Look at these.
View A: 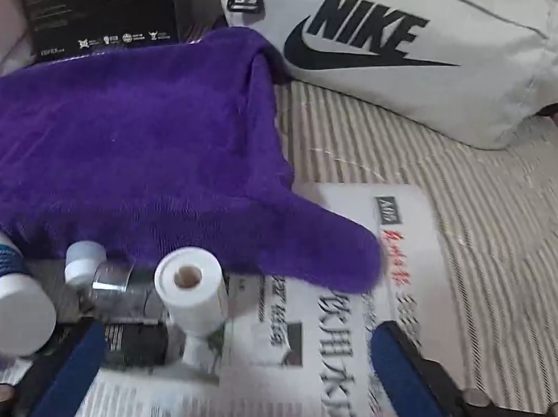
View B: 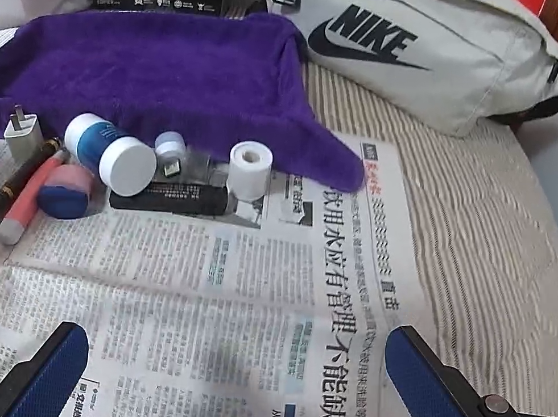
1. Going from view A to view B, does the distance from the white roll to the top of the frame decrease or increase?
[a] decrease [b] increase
[a]
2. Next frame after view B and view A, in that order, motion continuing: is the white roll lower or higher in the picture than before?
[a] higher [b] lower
[b]
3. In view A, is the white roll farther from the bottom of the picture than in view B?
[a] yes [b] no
[b]
